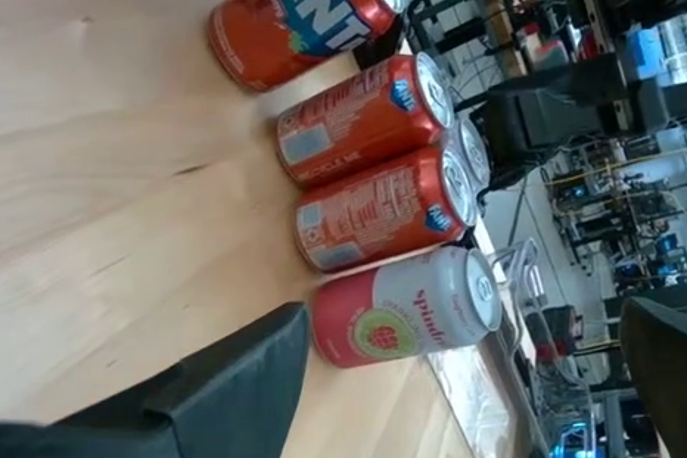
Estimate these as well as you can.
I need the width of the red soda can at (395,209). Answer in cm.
6.0
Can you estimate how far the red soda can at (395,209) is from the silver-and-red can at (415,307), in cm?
6.4
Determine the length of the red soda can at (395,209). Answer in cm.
12.8
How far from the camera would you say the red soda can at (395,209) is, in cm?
30.9
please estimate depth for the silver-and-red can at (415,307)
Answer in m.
0.297
